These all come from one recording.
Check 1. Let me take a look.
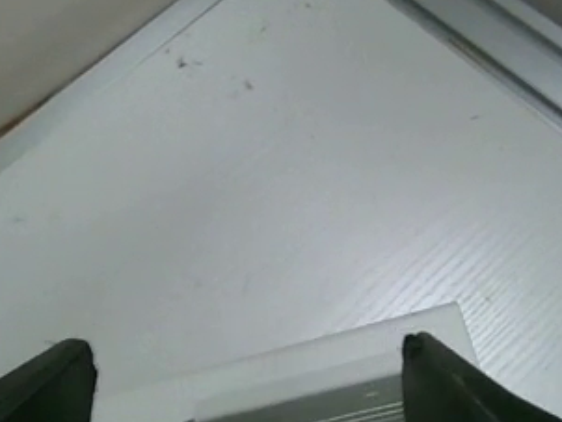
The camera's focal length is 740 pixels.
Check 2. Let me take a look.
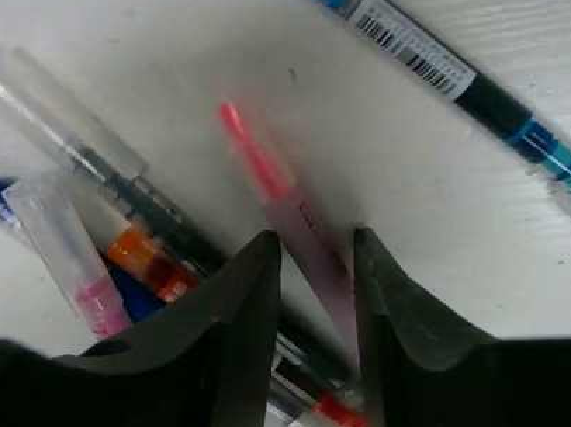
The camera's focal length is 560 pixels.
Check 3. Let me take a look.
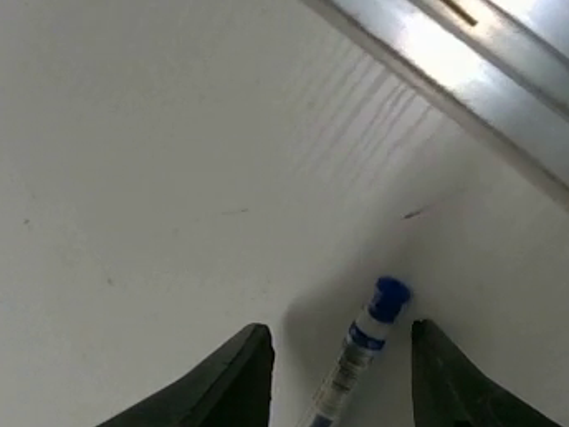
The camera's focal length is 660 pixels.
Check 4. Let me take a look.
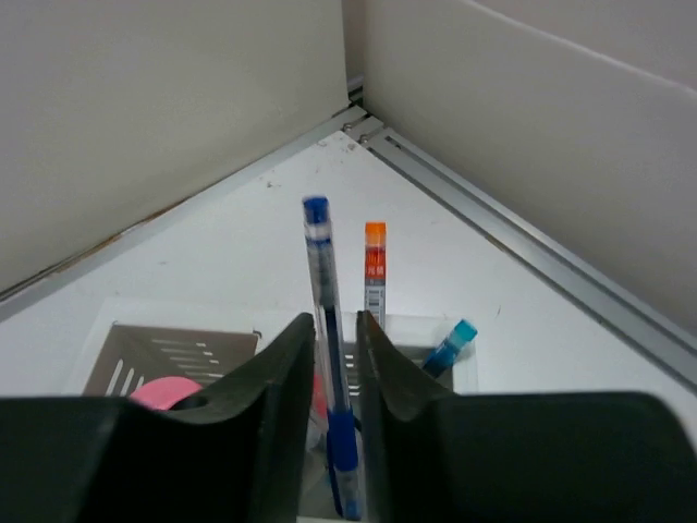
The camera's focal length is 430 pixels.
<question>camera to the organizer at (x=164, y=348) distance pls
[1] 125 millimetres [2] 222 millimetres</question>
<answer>[2]</answer>
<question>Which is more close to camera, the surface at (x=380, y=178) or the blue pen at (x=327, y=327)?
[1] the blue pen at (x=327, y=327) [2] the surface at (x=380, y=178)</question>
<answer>[1]</answer>
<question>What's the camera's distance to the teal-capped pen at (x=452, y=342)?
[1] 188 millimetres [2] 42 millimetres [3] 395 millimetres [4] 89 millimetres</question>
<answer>[1]</answer>
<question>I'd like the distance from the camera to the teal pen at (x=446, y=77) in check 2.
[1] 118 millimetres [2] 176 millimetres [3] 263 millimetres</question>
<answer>[1]</answer>
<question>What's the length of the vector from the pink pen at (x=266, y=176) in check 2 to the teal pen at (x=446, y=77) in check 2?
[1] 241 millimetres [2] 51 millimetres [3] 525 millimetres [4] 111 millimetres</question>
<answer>[2]</answer>
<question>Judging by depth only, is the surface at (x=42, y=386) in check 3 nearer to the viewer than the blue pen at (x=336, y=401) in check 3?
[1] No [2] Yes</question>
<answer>[1]</answer>
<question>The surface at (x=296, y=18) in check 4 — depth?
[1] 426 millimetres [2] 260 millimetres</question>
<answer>[1]</answer>
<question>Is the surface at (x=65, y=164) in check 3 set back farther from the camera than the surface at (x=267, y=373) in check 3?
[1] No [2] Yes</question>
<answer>[2]</answer>
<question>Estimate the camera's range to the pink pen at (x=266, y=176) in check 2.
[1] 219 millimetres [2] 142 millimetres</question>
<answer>[2]</answer>
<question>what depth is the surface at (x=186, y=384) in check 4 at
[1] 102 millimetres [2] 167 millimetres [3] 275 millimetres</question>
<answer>[2]</answer>
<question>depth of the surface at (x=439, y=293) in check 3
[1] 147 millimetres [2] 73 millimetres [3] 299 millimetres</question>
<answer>[1]</answer>
